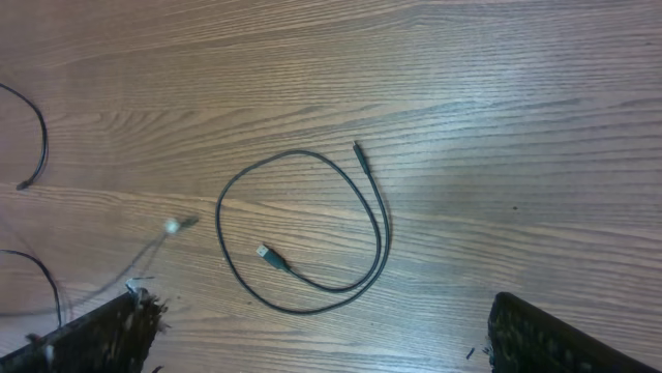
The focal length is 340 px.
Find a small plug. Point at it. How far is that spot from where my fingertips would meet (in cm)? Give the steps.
Where the fingertips would meet: pixel (327, 308), depth ≈ 9.5 cm
Small plug: pixel (270, 255), depth ≈ 43.0 cm
Ahead = object depth - fingertip depth = 43.0 - 9.5 = 33.5 cm
Right of the fingertips ≈ -7.3 cm
Down from the fingertips ≈ 5.5 cm
Total distance = √(ahead² + right² + down²) = √(33.5² + (-7.3)² + 5.5²) = 34.7 cm
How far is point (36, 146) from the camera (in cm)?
58.7
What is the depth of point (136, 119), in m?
0.500
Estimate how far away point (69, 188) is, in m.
0.564
